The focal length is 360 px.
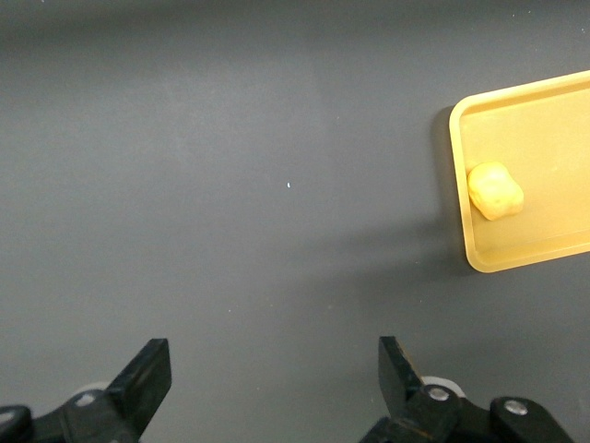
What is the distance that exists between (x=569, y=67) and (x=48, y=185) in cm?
79.3

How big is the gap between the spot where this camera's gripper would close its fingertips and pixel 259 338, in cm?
43.3

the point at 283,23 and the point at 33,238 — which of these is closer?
the point at 283,23

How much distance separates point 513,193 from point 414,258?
0.17 metres

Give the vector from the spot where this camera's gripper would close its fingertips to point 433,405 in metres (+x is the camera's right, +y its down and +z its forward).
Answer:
(0.049, -0.012, -0.065)

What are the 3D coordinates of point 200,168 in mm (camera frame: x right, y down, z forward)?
(-145, -85, 532)

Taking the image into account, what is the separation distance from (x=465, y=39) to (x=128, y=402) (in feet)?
1.96

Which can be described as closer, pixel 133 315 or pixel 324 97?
pixel 324 97

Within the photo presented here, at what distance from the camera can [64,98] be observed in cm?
51.1

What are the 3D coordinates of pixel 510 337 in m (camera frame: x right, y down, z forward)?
(0.354, 0.186, 0.591)

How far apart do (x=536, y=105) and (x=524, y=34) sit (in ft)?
0.34

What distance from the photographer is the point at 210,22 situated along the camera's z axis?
501mm

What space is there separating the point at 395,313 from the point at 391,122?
300 mm

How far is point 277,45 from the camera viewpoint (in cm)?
50.9

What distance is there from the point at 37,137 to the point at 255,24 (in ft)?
1.18

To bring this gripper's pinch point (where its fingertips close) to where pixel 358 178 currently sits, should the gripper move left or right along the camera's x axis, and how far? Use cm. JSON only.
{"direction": "right", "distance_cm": 10.2}

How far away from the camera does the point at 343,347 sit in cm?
58.4

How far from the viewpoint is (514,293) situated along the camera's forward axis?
57.9 centimetres

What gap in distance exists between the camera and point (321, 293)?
1.866ft

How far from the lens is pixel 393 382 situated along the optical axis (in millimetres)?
126

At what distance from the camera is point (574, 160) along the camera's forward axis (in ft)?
1.78

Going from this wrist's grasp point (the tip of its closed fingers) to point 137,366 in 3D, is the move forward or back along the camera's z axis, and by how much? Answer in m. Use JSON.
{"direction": "back", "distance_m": 0.040}

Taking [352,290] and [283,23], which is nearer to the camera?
[283,23]

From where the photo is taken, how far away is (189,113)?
51.9 centimetres

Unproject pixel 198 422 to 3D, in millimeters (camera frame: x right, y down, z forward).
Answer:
(-167, 331, 598)
